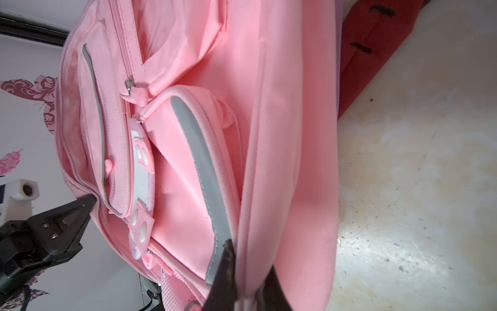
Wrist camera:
**Question:** Do you agree or disagree: the gripper isn't to the right of the zipper slider at 130,83 in the wrist camera image.
**Answer:** disagree

**Question:** Suppose the image is mirrored top-to-bottom; is the zipper slider at 130,83 then positioned lower in it than the pink buckle at 140,224?
**Answer:** yes

**Question:** Measuring in pixels up from the bottom edge of the photo, is the pink buckle at 140,224 at a greater height than the zipper slider at 130,83?
**Answer:** no

**Question:** Would the left arm have the shorter reach to the zipper slider at 130,83, if arms stood at the photo's left and right edges?
**Answer:** yes

